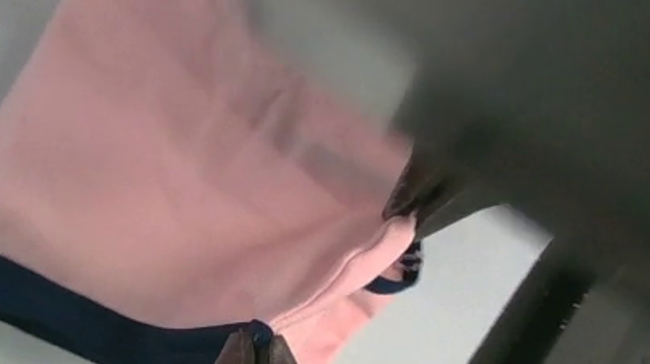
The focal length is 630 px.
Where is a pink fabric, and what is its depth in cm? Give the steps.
Position in the image: (167, 172)
Endpoints: (43, 37), (400, 252)
Span in pixels = sqrt((400 - 43)^2 + (252 - 37)^2) = 417 px
Actual span: about 13.4 cm
Depth = focal length * actual span / span in pixels = 630 * 13.4 / 417 = 20.2 cm
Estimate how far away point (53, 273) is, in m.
0.201
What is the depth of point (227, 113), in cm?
21.8
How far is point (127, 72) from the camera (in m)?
0.210
